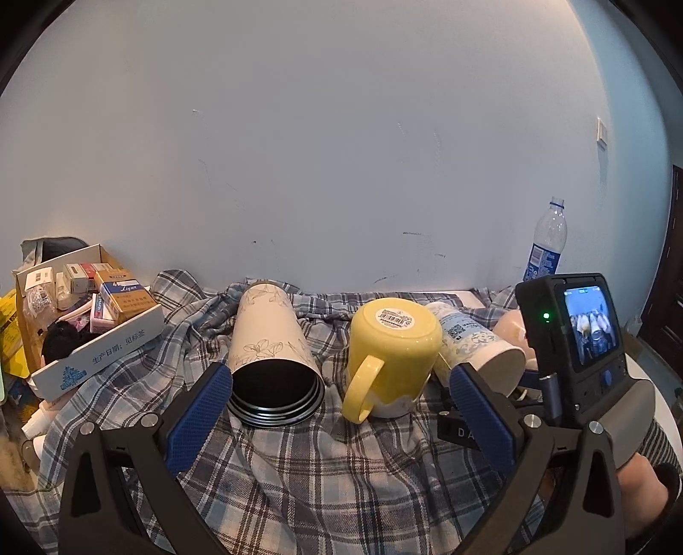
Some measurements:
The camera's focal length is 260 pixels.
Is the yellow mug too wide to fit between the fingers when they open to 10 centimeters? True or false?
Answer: False.
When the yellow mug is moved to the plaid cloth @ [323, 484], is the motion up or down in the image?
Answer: Down.
